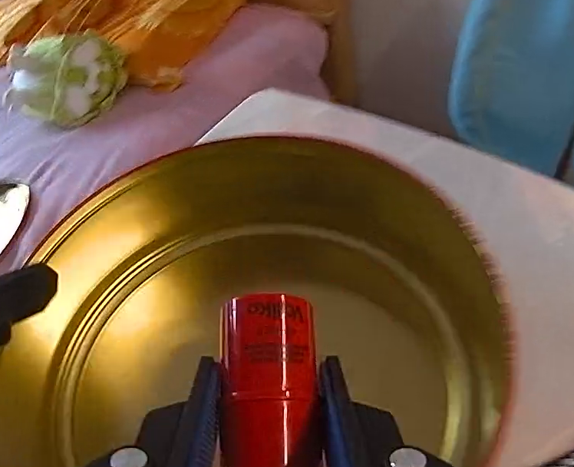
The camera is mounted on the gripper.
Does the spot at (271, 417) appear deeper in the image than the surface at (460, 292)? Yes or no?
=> No.
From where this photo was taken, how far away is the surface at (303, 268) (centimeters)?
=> 32.3 centimetres.
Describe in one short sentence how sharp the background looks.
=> The background looks soft and somewhat blurry.
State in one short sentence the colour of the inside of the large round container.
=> The inside of the large round container is gold.
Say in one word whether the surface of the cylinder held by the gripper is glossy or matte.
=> Glossy
